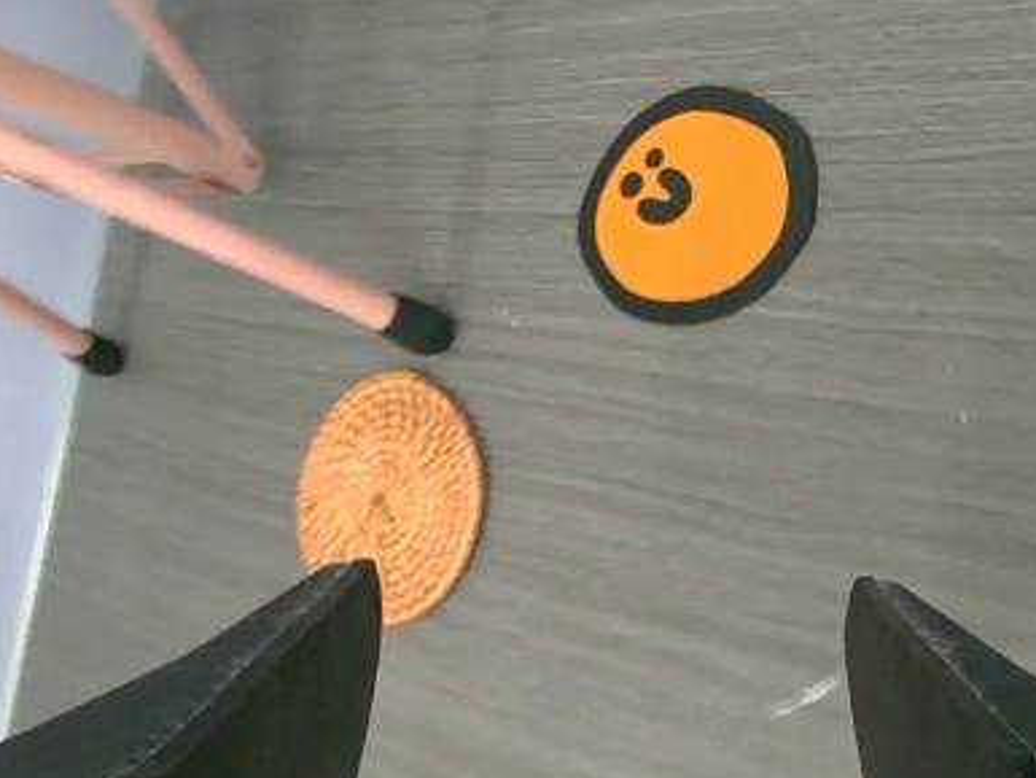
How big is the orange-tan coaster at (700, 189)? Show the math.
Actual size ≈ 8.3 cm
Edges: (624, 311), (771, 105)
Apparent size = √((771 − 624)² + (311 − 105)²) = 253 px
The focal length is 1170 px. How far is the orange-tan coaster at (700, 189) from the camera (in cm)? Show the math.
Depth = focal length × actual size ÷ apparent size = 1170 × 8.3 ÷ 253 = 38.4 cm
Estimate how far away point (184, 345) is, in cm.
54.7
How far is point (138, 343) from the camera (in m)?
0.568
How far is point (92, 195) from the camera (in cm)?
36.7
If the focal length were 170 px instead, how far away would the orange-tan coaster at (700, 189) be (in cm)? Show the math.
Depth = focal length × actual size ÷ apparent size = 170 × 8.3 ÷ 253 = 5.6 cm
